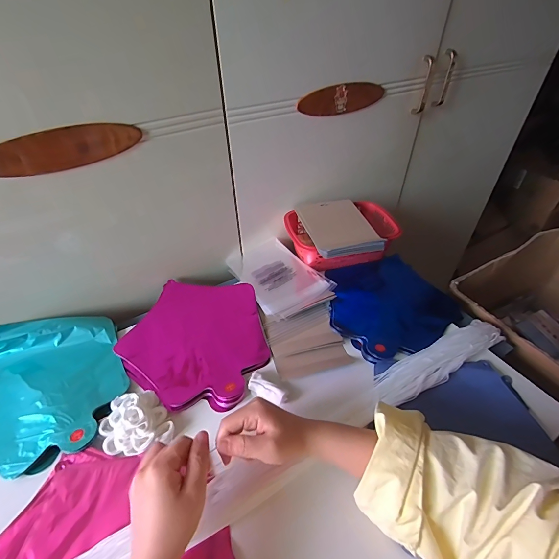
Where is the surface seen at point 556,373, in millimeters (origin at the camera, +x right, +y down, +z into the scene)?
(457, 155, 523)

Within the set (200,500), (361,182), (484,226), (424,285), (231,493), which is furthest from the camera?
(484,226)

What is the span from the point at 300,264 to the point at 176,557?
1.557ft

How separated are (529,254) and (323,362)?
765 mm

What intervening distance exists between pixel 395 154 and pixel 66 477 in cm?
86.4

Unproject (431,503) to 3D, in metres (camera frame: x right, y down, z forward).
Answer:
(0.145, 0.214, 0.303)

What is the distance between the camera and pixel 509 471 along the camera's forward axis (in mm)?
302

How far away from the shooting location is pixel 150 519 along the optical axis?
10.53 inches

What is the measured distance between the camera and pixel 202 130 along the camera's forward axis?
0.680m

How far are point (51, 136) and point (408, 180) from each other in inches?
37.39

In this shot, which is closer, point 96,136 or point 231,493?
point 231,493

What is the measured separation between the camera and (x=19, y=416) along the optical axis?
1.386 feet

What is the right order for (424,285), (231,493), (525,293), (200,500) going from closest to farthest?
(200,500), (231,493), (424,285), (525,293)

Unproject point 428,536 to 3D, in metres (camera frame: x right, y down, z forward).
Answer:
(0.139, 0.240, 0.297)

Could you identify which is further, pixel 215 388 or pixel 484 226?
pixel 484 226

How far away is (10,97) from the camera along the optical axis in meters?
0.832

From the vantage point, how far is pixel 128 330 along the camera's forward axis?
0.543 metres

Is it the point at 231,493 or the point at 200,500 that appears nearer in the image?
the point at 200,500

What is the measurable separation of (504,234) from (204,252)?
1.475 metres

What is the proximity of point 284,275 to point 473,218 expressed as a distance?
0.870 meters

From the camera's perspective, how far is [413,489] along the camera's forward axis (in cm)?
29.6

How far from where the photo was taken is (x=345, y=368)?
1.587ft

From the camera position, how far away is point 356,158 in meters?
0.792
